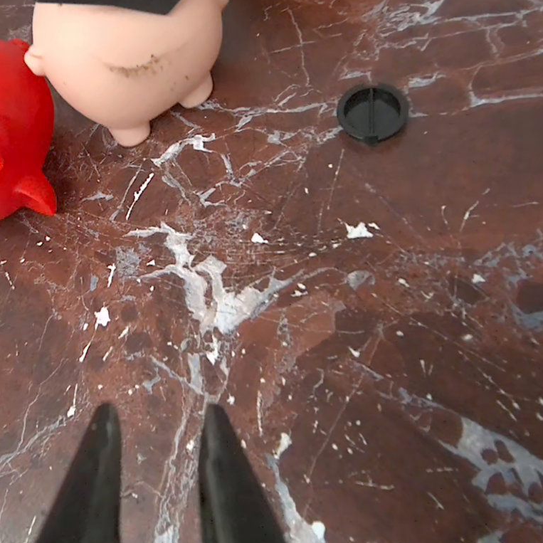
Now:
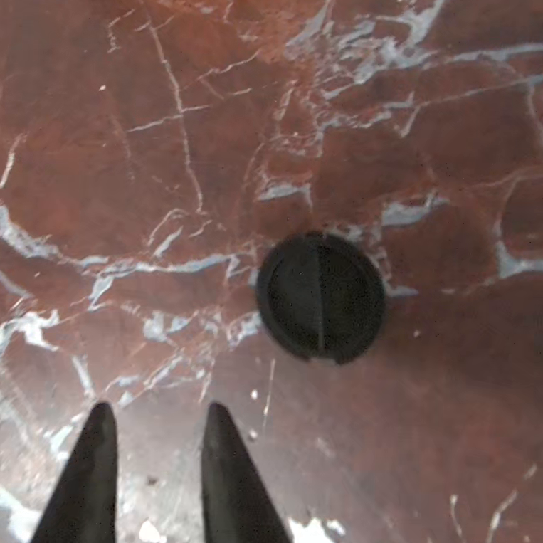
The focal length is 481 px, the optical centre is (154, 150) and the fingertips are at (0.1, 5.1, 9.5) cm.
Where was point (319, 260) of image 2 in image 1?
[373, 95]
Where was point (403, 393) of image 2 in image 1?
[417, 160]
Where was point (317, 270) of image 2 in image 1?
[371, 104]
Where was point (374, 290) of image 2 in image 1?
[403, 113]
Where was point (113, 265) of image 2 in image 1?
[253, 110]
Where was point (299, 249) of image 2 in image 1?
[363, 93]
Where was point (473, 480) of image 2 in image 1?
[454, 197]
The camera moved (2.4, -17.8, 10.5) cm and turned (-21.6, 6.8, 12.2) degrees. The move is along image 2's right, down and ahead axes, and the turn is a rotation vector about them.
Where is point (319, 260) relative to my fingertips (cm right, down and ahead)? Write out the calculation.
Match in image 1: (373, 95)
Lens distortion: small
Without the rotation = (373, 95) rotated by (21.6, -6.8, -12.2) degrees = (294, -144)
Parallax in y = -144 - 260 = -404 px
Pixels from centre = -144 - 150 = -294 px
Depth = (focal length × move down - pixels from centre × move ahead) / parallax = (481 × (-17.8) - (-294) × 10.5) / (-404) = (-8561.8 - (-3087)) / (-404) = -5474.8 / (-404) = 13.6 cm
Right of the camera ≈ 4.6 cm
Down from the camera ≈ 2.9 cm
From the fingertips = (right, down, depth) - fingertips = (4.6, 2.9, 13.6) - (0.1, 5.1, 9.5) = (4.5, -2.2, 4.1) cm
Between the fingers? no
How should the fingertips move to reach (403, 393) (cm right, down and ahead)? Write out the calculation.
Match in image 1: (417, 160)
Lens distortion: small
Without the rotation = (417, 160) rotated by (21.6, -6.8, -12.2) degrees = (342, -76)
Parallax in y = -76 - 393 = -469 px
Pixels from centre = -76 - 150 = -226 px
Depth = (focal length × move down - pixels from centre × move ahead) / parallax = (481 × (-17.8) - (-226) × 10.5) / (-469) = (-8561.8 - (-2373)) / (-469) = -6188.8 / (-469) = 13.2 cm
Right of the camera ≈ 6.9 cm
Down from the camera ≈ 6.3 cm
From the fingertips = (right, down, depth) - fingertips = (6.9, 6.3, 13.2) - (0.1, 5.1, 9.5) = (6.8, 1.2, 3.7) cm
Between the fingers? no
